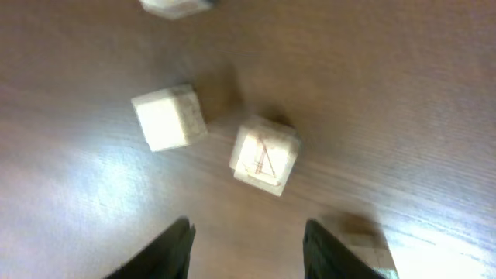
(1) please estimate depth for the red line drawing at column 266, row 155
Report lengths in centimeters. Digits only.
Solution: 14.1
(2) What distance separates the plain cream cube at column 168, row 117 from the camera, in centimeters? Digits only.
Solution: 15.3
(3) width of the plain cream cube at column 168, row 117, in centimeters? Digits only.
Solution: 3.9
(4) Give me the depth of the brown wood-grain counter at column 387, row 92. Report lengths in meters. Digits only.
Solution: 0.144
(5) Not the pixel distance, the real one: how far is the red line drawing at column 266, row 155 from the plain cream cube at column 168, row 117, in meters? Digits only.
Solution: 0.064
